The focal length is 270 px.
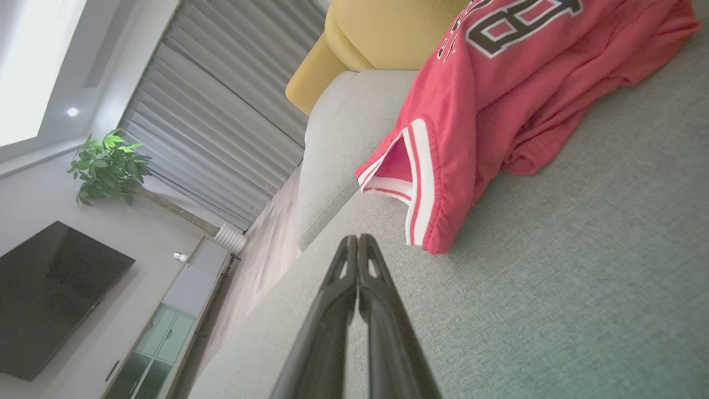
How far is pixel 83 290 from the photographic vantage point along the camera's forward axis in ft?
6.991

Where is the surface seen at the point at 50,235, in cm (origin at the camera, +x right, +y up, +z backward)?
(-260.8, -12.2, -222.0)

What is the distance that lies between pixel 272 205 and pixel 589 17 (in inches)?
149.70

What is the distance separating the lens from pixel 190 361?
2413 mm

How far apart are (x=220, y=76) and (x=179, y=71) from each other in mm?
471

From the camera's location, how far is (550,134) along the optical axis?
184 mm

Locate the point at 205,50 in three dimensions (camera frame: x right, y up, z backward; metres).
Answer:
(-1.769, 2.026, -3.173)

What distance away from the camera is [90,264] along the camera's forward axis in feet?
7.542

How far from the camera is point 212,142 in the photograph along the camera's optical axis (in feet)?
12.050

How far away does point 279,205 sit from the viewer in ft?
10.701

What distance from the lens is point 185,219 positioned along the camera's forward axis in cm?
353.7

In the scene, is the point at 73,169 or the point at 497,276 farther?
the point at 73,169

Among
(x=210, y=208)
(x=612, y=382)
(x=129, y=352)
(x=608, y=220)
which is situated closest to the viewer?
(x=612, y=382)

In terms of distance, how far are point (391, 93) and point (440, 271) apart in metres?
0.628

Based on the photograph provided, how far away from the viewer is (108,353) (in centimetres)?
202.0

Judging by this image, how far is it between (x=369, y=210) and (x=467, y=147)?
0.621ft

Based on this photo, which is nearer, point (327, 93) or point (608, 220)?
point (608, 220)

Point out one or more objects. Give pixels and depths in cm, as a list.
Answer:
- television [50, 293]: 194.8 cm
